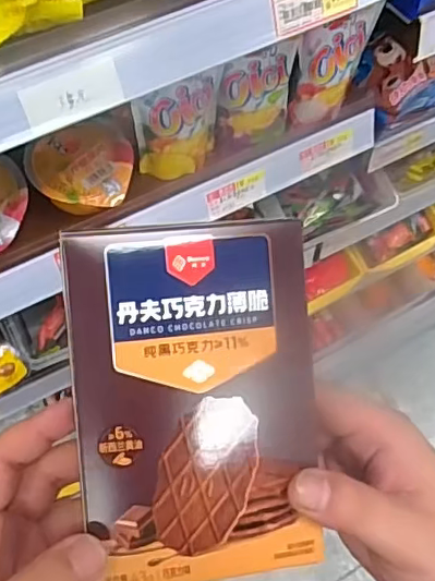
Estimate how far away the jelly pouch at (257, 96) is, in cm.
55.6
